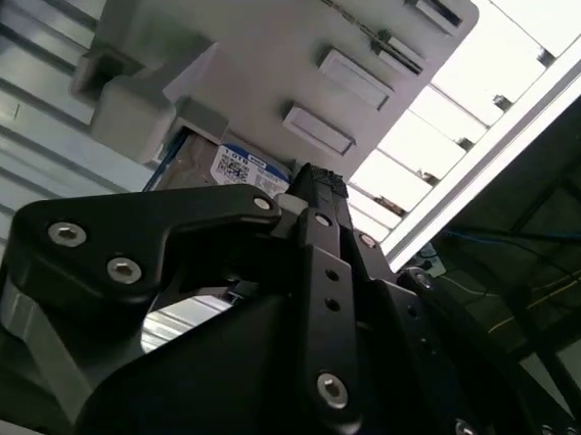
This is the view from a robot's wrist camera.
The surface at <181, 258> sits 9.6 centimetres from the camera.
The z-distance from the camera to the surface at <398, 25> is 27.2 centimetres.
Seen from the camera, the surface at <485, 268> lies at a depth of 140.2 centimetres.
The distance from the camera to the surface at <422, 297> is 10.8 centimetres.
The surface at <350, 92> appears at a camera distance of 29.7 centimetres.
